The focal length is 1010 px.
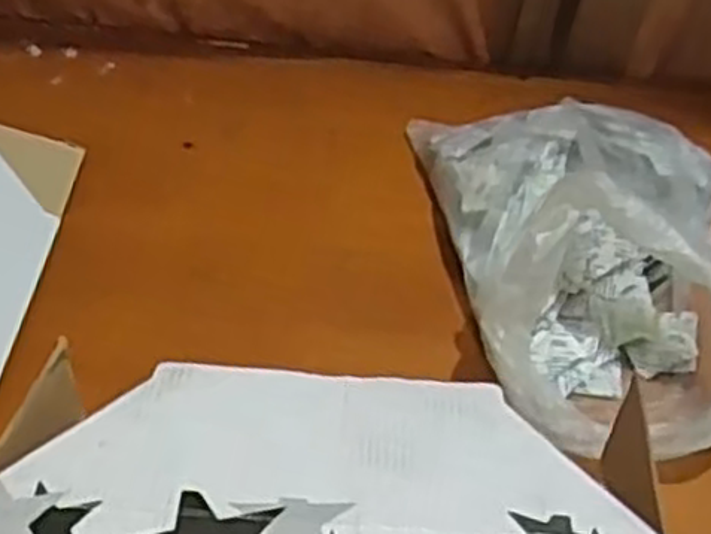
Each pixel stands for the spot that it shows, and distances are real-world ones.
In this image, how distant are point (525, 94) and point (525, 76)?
0.068 feet

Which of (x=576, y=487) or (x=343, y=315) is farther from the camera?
(x=343, y=315)

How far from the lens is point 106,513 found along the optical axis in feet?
1.29

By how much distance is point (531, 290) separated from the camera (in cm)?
58.1

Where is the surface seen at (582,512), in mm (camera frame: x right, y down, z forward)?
(92, 99, 406)

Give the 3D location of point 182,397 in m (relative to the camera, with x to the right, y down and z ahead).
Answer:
(-0.075, 0.056, 0.436)

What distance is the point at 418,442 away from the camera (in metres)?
0.43

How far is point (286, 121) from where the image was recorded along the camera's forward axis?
73.6 centimetres

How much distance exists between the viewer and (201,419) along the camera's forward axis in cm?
42.6

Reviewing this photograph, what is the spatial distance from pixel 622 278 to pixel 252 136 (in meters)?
0.28

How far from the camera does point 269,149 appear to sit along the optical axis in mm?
714

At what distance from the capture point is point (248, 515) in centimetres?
39.5

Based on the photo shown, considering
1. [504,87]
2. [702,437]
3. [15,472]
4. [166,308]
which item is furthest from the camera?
[504,87]

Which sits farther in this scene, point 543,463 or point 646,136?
point 646,136

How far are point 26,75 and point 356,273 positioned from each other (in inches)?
11.65

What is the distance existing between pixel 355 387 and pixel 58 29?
487 mm

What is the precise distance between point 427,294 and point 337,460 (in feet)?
0.83

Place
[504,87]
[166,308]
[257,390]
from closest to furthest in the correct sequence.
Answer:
[257,390] → [166,308] → [504,87]

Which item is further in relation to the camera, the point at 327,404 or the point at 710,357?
the point at 710,357

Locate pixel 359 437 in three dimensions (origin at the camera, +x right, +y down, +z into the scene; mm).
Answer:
(2, 73, 429)

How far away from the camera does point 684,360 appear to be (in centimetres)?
61.4

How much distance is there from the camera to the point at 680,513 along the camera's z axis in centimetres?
56.5

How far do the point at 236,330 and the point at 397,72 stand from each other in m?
0.27
